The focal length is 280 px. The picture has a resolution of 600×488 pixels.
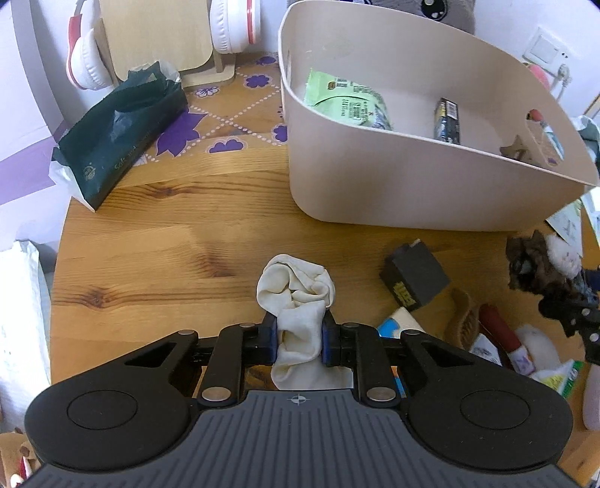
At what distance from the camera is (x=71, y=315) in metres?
0.18

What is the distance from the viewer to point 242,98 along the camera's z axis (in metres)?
0.27

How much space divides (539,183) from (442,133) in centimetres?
14.0

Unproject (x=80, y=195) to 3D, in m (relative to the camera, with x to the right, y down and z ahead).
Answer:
(-0.203, -0.058, 0.197)

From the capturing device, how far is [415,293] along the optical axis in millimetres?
182

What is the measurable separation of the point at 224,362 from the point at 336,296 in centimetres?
13.8

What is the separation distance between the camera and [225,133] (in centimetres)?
25.5

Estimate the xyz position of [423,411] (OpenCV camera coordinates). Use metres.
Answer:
(0.029, 0.036, 0.056)

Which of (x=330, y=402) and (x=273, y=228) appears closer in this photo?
(x=330, y=402)

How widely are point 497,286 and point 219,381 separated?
253 mm

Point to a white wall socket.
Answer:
(545, 51)

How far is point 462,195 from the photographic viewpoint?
161mm

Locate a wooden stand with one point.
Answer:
(157,33)

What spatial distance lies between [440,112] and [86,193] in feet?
1.21

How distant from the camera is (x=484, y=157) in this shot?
118mm

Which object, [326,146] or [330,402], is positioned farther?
[326,146]

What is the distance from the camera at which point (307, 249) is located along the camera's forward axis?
0.717 ft

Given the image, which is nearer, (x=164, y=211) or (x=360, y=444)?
(x=360, y=444)

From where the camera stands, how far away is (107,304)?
0.632 feet
